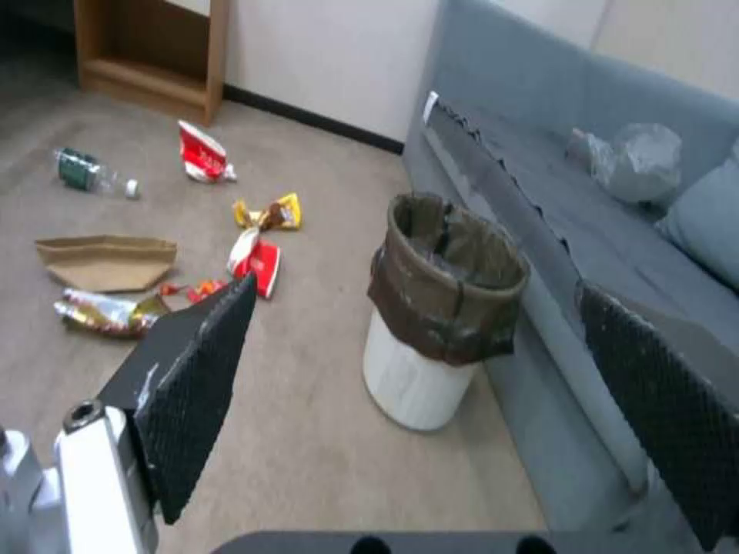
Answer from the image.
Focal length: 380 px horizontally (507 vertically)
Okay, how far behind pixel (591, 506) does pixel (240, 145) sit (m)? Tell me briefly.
About 0.77 m further away.
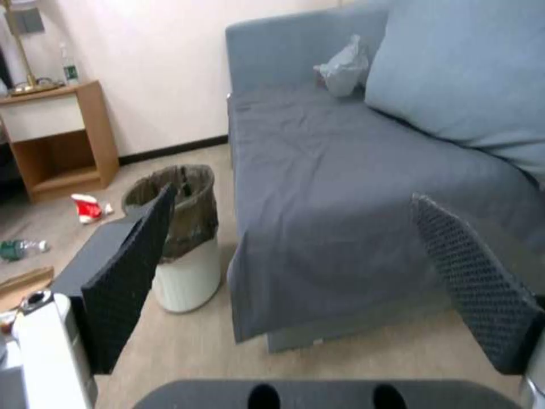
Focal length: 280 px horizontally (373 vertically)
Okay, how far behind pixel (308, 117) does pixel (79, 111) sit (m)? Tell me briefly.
About 0.43 m further away.
